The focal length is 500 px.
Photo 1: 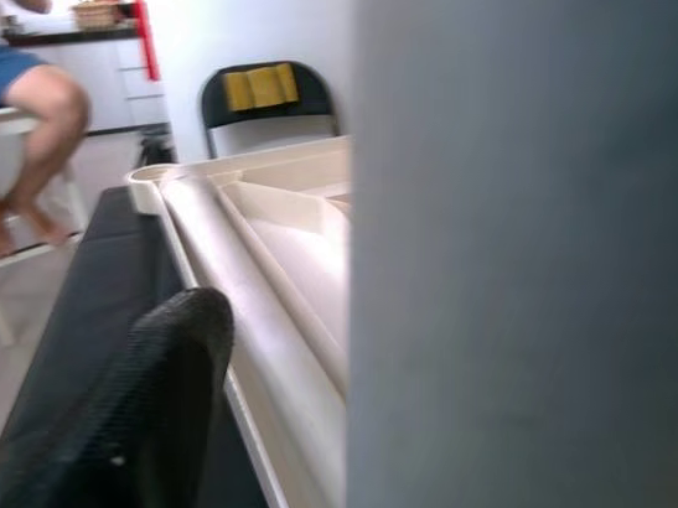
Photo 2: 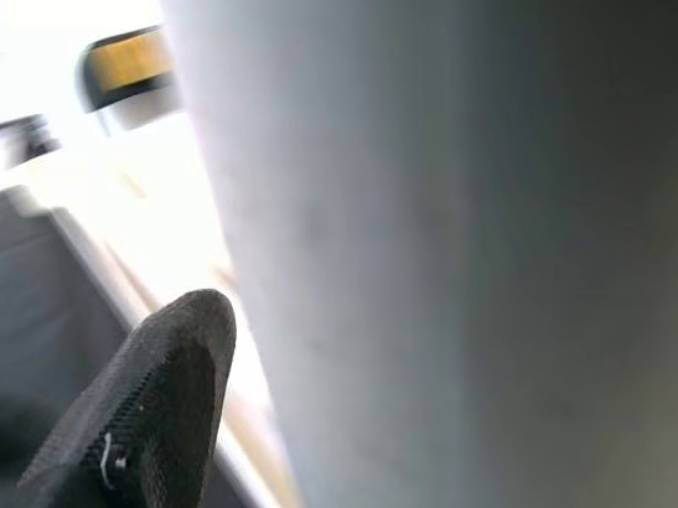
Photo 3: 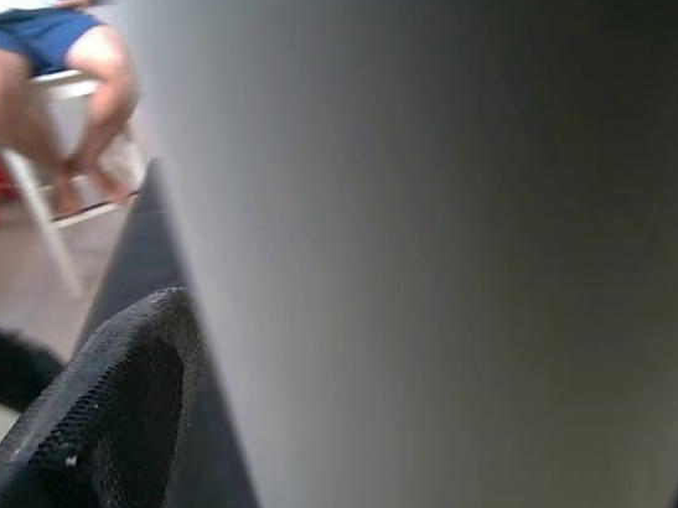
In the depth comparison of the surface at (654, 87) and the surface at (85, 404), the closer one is the surface at (654, 87).
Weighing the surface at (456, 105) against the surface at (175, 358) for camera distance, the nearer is the surface at (456, 105).
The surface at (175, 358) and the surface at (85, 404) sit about 2.0 cm from each other.
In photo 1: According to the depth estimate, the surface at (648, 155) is 16.3 cm from the camera.
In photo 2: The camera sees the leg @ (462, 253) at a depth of 5.3 cm.
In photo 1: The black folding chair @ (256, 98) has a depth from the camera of 87.9 cm.
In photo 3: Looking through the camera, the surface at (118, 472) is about 6.2 cm away.
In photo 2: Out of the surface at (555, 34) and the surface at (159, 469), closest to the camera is the surface at (555, 34).
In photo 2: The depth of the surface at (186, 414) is 6.7 cm.
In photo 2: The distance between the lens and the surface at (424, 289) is 5.8 cm.
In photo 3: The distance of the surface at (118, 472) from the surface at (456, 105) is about 5.8 cm.
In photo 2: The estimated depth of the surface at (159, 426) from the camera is 6.3 cm.
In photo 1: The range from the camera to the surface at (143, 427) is 6.4 cm.
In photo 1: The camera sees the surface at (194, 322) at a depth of 8.4 cm.
